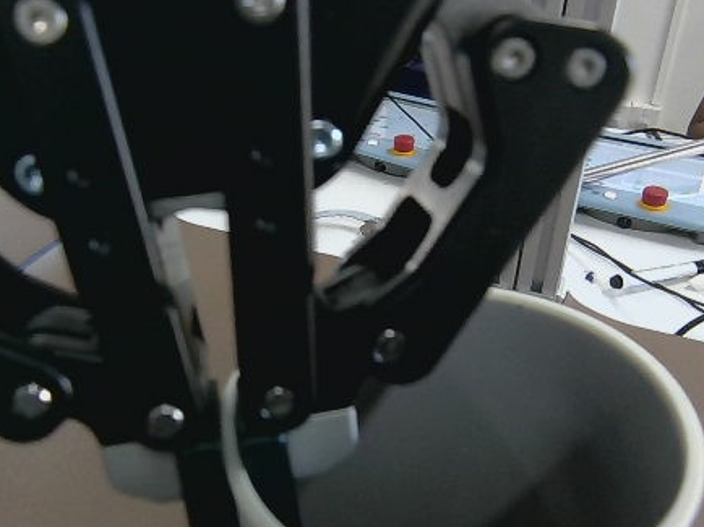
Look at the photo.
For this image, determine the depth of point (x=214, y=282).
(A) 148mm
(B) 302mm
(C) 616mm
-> (C)
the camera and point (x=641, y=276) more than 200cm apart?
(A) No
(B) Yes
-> (A)
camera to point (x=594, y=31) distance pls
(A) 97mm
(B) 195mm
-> (A)
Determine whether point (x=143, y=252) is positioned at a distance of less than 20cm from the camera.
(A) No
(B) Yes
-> (B)
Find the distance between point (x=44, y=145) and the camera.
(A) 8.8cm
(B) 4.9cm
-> (A)
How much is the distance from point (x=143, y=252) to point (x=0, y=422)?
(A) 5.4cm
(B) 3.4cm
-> (B)
